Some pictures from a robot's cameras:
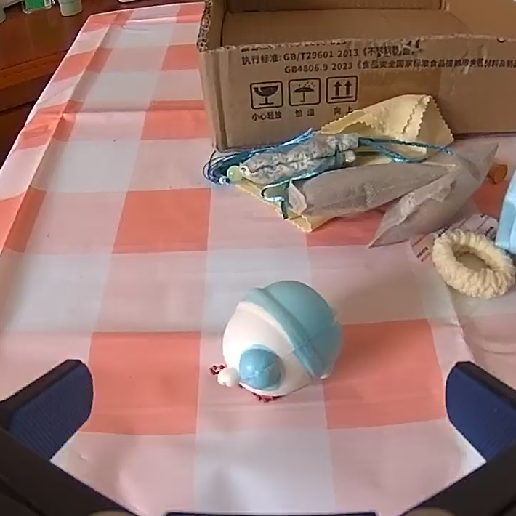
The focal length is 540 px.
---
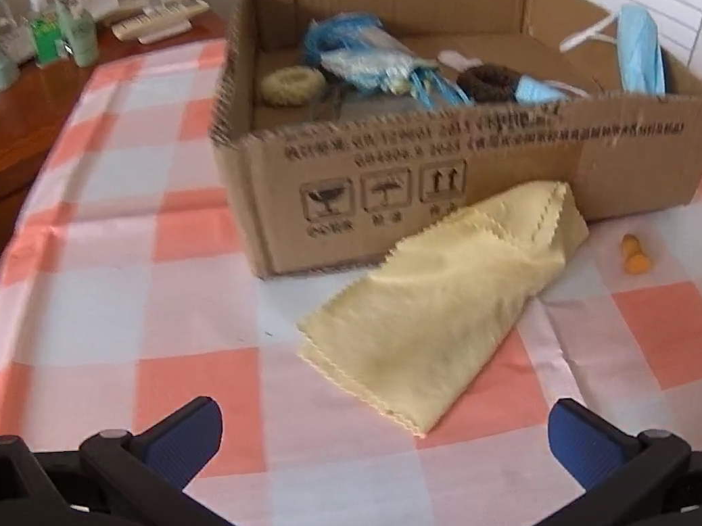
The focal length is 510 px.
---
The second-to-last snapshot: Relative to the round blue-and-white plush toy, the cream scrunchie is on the right in the image.
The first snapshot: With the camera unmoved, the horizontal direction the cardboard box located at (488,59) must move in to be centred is left.
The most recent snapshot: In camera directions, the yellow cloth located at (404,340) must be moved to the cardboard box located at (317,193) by 3.4 centimetres to the left, 5.9 centimetres up and 0.6 centimetres back.
